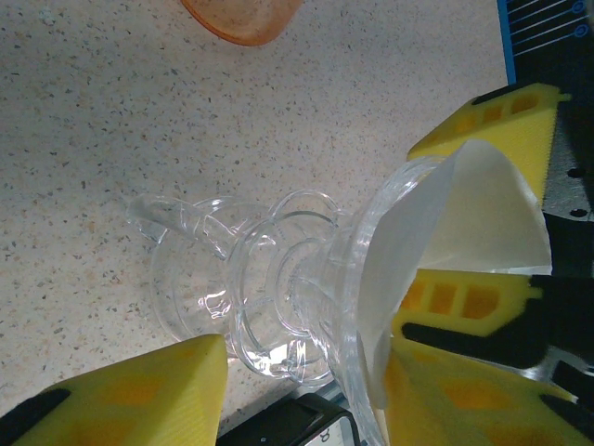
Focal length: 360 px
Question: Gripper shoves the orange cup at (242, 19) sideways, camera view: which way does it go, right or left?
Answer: Left

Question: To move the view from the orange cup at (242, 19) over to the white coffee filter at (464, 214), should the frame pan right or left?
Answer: Right

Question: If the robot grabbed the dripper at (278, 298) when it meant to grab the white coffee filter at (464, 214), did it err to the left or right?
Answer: Left

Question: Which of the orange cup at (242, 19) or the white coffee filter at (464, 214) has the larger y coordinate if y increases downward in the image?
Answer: The white coffee filter

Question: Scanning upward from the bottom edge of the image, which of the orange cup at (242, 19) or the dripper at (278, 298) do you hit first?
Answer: The dripper

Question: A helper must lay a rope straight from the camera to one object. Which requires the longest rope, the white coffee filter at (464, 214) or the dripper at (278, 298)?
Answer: The dripper

